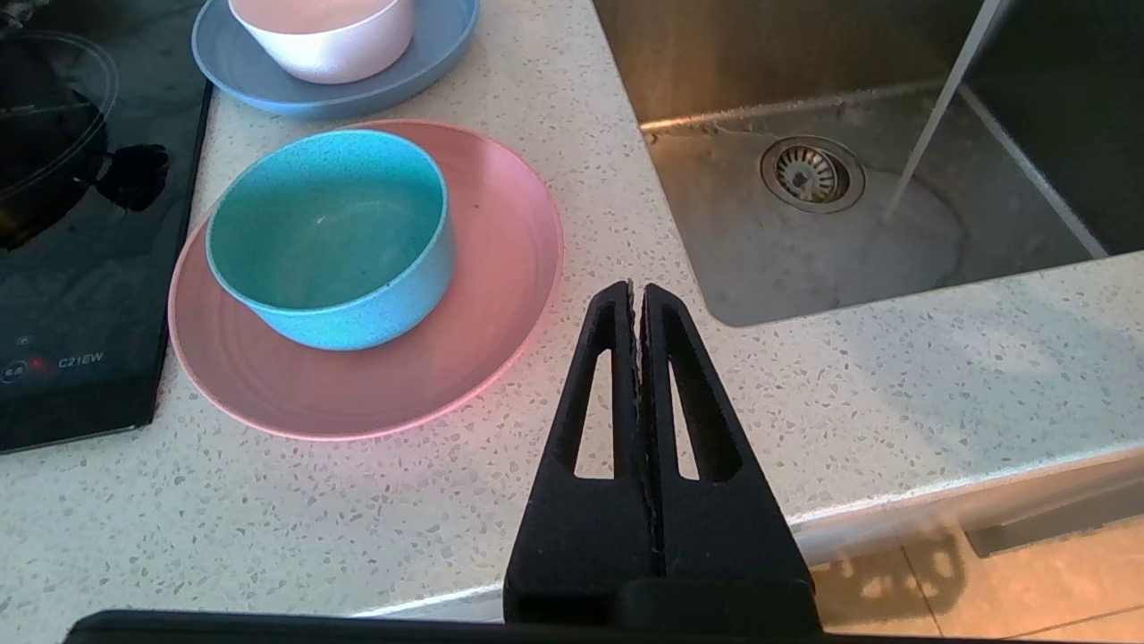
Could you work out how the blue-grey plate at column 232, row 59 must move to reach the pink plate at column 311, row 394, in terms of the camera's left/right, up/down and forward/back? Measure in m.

0.102 meters right, 0.219 meters down, 0.104 meters back

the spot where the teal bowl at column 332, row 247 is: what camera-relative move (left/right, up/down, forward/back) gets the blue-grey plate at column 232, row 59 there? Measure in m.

0.098 meters right, 0.139 meters down, 0.070 meters back

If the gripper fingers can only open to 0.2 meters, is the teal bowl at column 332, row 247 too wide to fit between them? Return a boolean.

false

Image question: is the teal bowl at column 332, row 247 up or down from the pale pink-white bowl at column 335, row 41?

down

